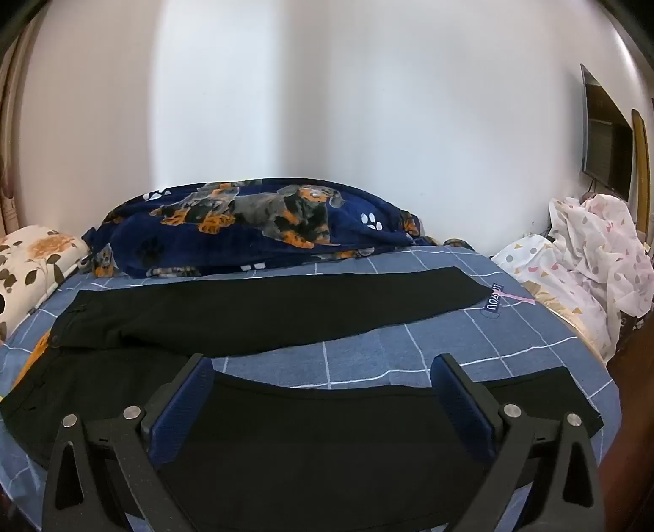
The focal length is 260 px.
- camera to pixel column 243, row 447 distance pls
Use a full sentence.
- Pixel column 243, row 447 has a depth from the camera of 18.4 centimetres.
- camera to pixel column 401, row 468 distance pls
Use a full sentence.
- Pixel column 401, row 468 has a depth from the camera of 17.0 centimetres.
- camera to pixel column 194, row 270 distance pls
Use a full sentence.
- Pixel column 194, row 270 has a depth from the camera of 49.0 centimetres.
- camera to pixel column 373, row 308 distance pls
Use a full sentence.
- Pixel column 373, row 308 has a depth from the camera of 41.2 centimetres.
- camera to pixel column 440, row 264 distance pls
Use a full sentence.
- Pixel column 440, row 264 has a depth from the camera of 58.2 centimetres.
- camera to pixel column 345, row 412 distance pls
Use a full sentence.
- Pixel column 345, row 412 has a depth from the camera of 22.9 centimetres.
